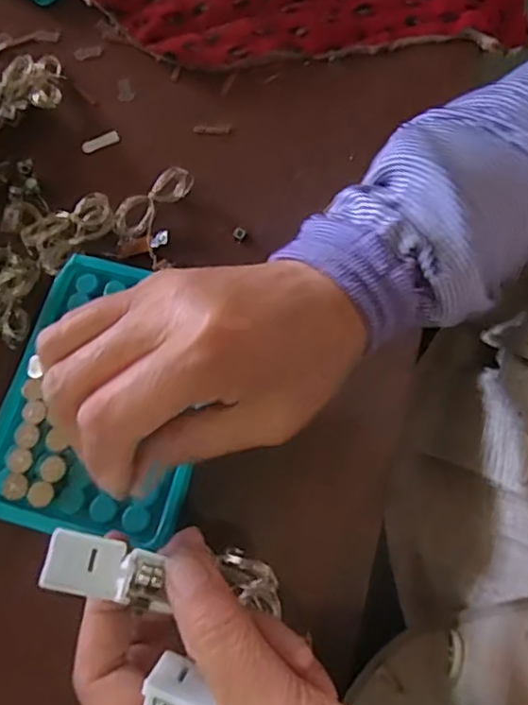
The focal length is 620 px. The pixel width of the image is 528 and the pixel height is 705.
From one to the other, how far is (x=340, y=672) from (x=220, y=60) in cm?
35.9

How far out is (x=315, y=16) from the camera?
0.406 metres

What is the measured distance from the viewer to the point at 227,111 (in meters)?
0.391

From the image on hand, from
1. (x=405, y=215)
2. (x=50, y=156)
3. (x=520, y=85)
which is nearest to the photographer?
(x=405, y=215)

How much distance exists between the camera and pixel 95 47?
0.408 metres

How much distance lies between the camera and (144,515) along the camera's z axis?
28.6 cm

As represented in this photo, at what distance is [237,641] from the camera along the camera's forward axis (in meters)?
0.216

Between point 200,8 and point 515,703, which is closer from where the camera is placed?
point 515,703

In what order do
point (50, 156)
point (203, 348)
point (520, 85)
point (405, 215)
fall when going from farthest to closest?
point (50, 156) → point (520, 85) → point (405, 215) → point (203, 348)

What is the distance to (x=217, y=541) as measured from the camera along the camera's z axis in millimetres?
311

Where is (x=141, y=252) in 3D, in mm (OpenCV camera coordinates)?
(-72, -59, 356)

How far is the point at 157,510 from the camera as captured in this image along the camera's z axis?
0.289 meters

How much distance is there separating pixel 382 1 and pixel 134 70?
0.588 ft

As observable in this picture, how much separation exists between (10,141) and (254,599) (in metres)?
0.303

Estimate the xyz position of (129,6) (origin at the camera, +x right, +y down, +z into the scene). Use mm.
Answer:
(-93, -239, 405)

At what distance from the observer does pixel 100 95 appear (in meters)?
0.394

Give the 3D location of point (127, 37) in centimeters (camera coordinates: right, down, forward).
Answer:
(-9.3, -21.6, 40.4)

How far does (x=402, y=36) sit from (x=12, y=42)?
0.885 ft

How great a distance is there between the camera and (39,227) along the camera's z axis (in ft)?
1.149

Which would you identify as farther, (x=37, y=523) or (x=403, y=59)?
(x=403, y=59)

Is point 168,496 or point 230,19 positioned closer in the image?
point 168,496

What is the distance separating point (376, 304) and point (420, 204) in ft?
0.158

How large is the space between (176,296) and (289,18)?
0.281m
